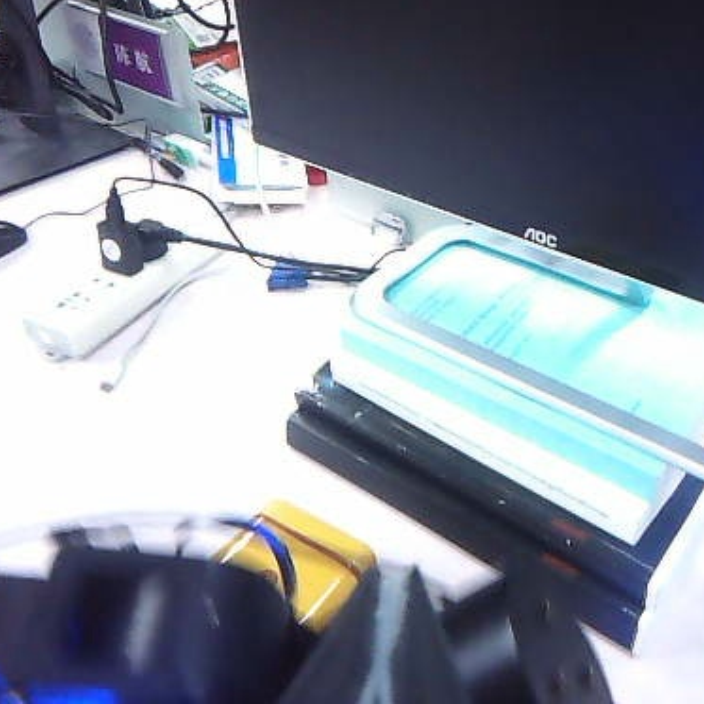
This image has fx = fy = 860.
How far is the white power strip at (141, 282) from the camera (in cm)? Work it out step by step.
Real size ≈ 17.2 cm
Edges: (39, 346), (198, 248)
Size in pixels = √((198 − 39)² + (346 − 248)²) = 187 px
Depth = focal length × real size / size in pixels = 860 × 17.2 / 187 = 79.1 cm
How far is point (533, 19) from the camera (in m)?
0.483
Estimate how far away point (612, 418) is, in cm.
54.1
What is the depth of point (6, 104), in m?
1.102
